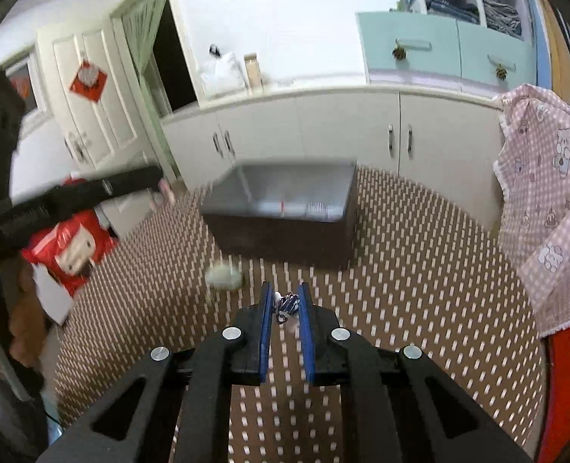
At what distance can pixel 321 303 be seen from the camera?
19.2 cm

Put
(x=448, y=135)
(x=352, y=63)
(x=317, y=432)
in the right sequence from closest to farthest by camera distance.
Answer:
(x=317, y=432), (x=448, y=135), (x=352, y=63)

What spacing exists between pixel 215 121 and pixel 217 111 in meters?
0.054

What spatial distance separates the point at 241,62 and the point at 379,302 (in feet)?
4.696

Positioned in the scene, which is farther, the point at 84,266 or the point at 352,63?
the point at 352,63

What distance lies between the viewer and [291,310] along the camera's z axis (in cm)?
12.2

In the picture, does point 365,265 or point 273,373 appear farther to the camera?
point 365,265

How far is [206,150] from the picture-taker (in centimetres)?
107.1

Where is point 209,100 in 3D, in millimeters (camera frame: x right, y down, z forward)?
(-429, -740, 1139)

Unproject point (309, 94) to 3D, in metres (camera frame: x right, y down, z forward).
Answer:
(0.086, -0.485, 0.728)

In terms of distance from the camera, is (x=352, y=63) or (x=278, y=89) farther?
(x=352, y=63)

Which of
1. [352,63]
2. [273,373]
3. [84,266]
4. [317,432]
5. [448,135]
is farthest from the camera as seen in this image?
[352,63]

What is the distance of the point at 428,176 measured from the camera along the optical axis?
2.461 feet

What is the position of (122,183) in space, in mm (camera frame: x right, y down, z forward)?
(-90, -27, 106)

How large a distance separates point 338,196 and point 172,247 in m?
0.223

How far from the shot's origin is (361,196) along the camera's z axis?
0.954ft

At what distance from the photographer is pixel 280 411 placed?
5.10 inches

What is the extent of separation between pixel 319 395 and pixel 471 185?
3.051 feet

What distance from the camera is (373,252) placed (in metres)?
0.221

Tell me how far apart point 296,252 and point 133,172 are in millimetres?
149

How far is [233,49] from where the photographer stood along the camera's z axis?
105.3cm

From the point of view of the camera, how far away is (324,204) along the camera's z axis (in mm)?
183

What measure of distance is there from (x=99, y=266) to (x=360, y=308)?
0.383 m
